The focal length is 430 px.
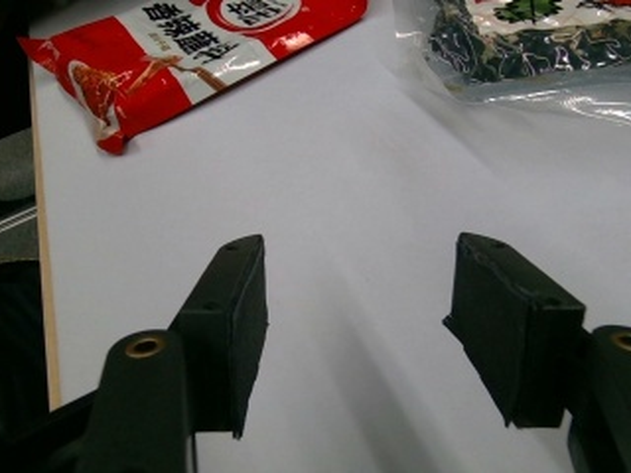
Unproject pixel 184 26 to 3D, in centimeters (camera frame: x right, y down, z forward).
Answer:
(-9.1, -14.6, 29.7)

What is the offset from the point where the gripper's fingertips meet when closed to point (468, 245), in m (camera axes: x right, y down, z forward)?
(0.023, -0.005, -0.018)

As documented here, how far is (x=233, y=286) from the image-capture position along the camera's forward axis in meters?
0.08

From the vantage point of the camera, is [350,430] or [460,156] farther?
[460,156]

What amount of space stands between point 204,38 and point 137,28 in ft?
0.17

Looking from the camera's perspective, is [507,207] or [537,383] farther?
[507,207]

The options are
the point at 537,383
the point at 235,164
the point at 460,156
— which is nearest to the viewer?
the point at 537,383

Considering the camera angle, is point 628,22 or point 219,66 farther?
point 219,66

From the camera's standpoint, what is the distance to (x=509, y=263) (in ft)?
0.27

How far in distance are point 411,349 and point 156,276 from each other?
0.11 meters

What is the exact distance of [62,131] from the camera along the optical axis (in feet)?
0.88

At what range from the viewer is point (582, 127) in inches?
7.50

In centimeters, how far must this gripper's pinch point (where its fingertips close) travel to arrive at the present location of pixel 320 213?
8.0

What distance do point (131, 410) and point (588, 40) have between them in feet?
0.80

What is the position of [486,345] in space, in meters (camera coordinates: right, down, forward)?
(0.034, 0.022, 0.084)

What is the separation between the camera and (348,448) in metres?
0.13

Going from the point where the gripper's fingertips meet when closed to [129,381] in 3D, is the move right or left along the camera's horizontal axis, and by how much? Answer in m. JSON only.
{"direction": "left", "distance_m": 0.036}

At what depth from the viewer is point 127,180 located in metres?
0.23

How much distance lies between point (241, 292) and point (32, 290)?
0.939ft

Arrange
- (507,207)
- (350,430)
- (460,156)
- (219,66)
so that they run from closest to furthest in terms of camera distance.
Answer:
(350,430) < (507,207) < (460,156) < (219,66)

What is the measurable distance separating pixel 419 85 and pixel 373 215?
0.09 meters

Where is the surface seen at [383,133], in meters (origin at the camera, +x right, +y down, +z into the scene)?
(0.034, -0.051, 0.212)

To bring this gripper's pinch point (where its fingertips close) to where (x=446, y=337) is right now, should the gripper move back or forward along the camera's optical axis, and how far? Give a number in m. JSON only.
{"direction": "forward", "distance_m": 0.035}

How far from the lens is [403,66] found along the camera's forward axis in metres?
0.24

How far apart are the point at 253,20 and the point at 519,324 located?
0.929 feet

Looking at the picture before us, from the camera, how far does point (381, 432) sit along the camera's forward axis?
5.28 inches

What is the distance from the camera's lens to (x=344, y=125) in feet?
0.73
